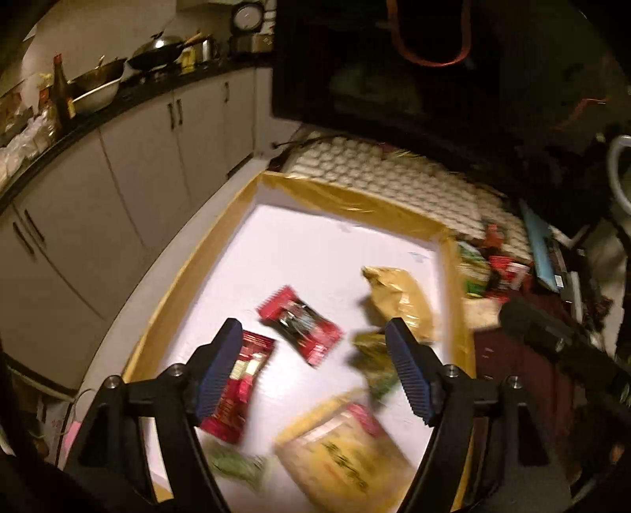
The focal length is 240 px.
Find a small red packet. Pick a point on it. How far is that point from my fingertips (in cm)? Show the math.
Where the fingertips would meet: pixel (312, 324), depth ~ 13.1 cm
Small red packet: pixel (300, 326), depth ~ 17.9 cm
Forward = object depth - fingertip depth = 17.9 - 13.1 = 4.8 cm
Right of the fingertips ~ -0.9 cm
Down from the fingertips ~ 1.4 cm
Distance = sqrt(forward**2 + right**2 + down**2) = sqrt(4.8**2 + (-0.9)**2 + 1.4**2) = 5.1 cm
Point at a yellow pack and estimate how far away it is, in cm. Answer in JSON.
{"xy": [343, 454], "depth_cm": 11.7}
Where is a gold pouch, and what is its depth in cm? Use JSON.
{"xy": [398, 300], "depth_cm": 18.7}
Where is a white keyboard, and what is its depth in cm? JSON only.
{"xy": [387, 178], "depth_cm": 30.7}
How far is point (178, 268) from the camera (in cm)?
100.9
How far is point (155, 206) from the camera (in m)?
0.89
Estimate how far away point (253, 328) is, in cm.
18.6
